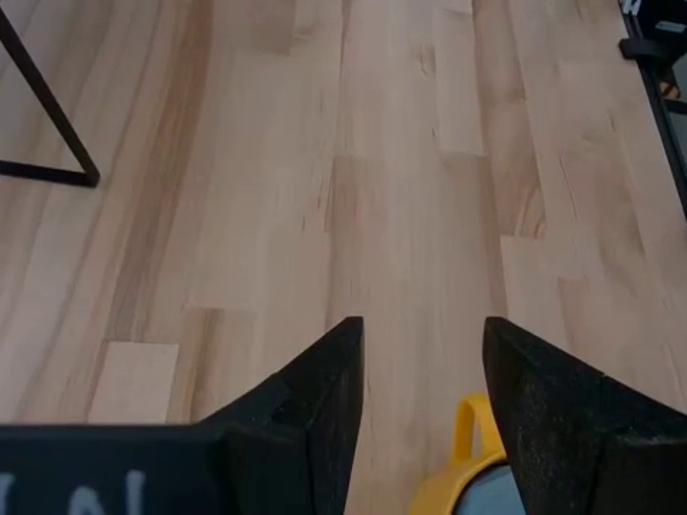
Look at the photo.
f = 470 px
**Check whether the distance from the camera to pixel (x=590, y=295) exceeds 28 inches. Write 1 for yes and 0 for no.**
0

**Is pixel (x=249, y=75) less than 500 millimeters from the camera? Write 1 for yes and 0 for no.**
1

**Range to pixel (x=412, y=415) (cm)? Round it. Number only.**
31

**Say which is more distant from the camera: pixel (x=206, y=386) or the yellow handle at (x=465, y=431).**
pixel (x=206, y=386)

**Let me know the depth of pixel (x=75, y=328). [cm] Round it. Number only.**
31

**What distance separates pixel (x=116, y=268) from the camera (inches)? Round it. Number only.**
13

